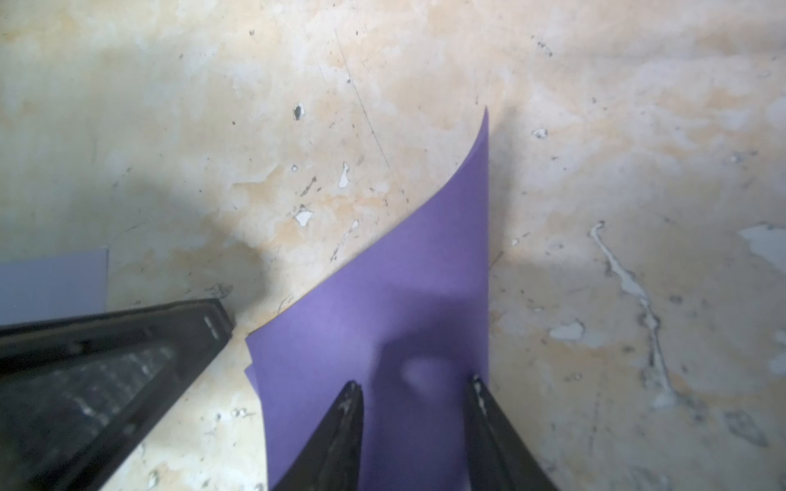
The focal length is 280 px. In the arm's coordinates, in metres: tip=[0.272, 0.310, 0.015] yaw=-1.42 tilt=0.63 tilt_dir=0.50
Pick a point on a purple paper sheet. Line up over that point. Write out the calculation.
Purple paper sheet: at (389, 328)
Spot straight below the gripper: (409, 391)
Offset right in the image ~ -0.008 m
Offset up in the image ~ 0.020 m
Image right, in the arm's axes = (cos(yaw), sin(yaw)) = (cos(-1.42), sin(-1.42)) = (0.150, -0.989)
Image up, in the arm's axes = (-sin(yaw), cos(yaw)) = (0.989, 0.150)
Move = offset right * image right + offset up * image up = -0.008 * (0.150, -0.989) + 0.020 * (0.989, 0.150) = (0.019, 0.011) m
New position = tip + move = (0.272, 0.310) + (0.019, 0.011) = (0.291, 0.321) m
Distance to move = sqrt(0.019**2 + 0.011**2) = 0.022 m
Already lined up (within 0.02 m)? 0.022 >= 0.02, so no
